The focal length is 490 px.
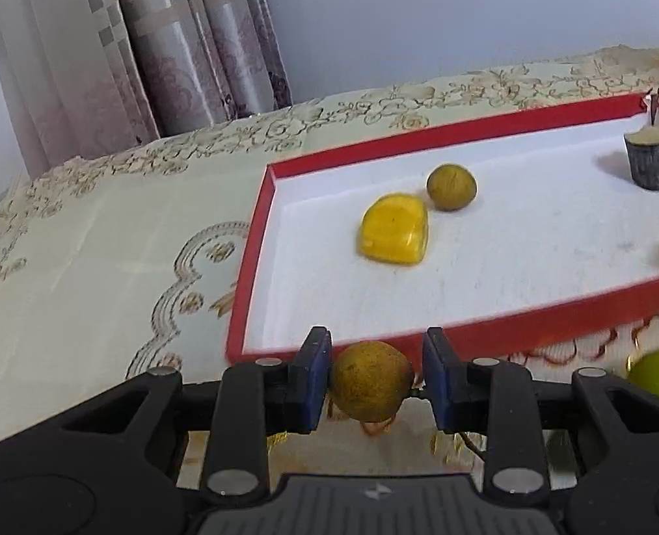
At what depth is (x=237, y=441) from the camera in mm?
76

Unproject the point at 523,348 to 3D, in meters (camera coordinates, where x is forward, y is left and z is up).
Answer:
(0.207, -0.087, -0.038)

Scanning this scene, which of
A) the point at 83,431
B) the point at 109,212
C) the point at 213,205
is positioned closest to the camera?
the point at 83,431

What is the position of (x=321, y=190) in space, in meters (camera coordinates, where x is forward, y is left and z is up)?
(0.358, 0.007, 0.057)

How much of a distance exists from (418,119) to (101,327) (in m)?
0.32

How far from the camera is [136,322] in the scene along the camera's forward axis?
0.30 m

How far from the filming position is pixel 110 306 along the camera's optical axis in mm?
320

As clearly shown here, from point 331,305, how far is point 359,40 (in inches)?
40.29

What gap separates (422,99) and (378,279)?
273 mm

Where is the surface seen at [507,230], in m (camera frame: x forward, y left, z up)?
(0.280, -0.107, 0.021)

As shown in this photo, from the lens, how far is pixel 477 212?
298mm

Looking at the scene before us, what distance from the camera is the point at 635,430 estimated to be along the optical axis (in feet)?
0.24

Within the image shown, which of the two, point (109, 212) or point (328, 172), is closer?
point (328, 172)

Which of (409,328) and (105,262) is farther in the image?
(105,262)

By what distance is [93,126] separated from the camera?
0.72 m

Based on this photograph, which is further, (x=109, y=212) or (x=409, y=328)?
(x=109, y=212)

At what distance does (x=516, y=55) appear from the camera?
989mm

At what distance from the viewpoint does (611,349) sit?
0.643ft

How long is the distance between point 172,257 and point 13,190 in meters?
0.41

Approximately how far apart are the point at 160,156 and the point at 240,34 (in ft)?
1.87

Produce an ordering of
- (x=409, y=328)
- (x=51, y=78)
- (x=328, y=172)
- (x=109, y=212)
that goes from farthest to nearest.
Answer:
(x=51, y=78) → (x=109, y=212) → (x=328, y=172) → (x=409, y=328)

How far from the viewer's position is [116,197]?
458mm
